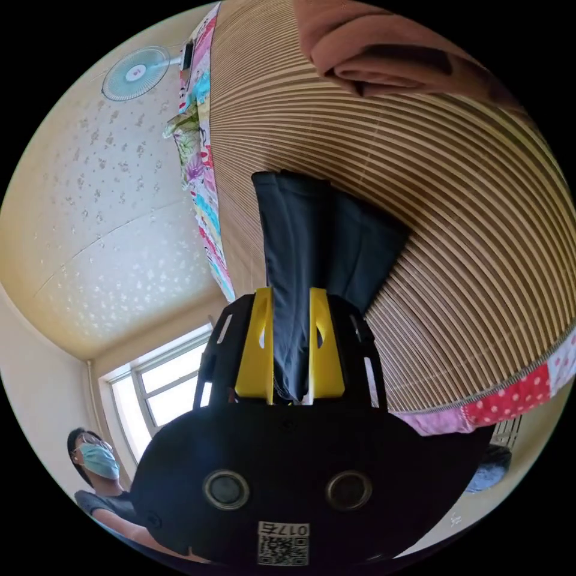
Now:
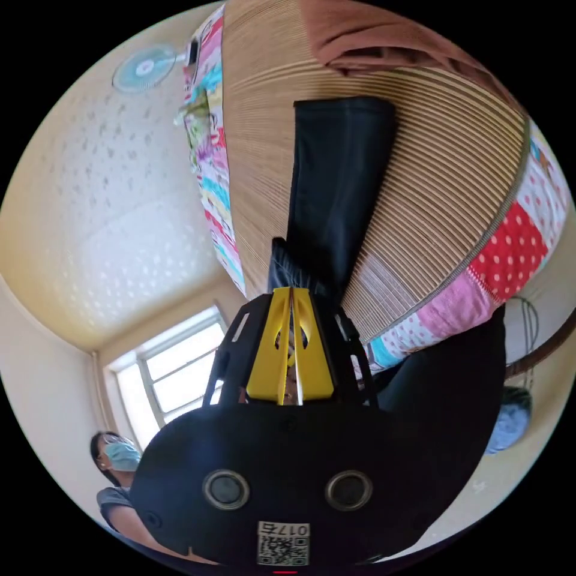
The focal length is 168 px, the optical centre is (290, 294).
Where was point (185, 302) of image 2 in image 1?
[179, 316]
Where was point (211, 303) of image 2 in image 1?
[206, 320]
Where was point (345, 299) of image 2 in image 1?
hidden
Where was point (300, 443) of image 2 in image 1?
on the gripper
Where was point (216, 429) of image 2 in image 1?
on the gripper
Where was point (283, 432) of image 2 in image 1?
on the gripper
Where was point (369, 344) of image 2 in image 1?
hidden
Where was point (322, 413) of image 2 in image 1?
on the gripper
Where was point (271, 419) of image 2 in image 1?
on the gripper
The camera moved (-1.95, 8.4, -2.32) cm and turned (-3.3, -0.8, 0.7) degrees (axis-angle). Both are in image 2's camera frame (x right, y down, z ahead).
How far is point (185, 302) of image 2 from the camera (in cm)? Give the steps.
In image 1: (179, 316)
Lens distortion: too large to triangulate
Estimated depth ≈ 167.7 cm
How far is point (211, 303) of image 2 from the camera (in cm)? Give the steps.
In image 1: (206, 320)
Lens distortion: too large to triangulate
Estimated depth ≈ 169.6 cm
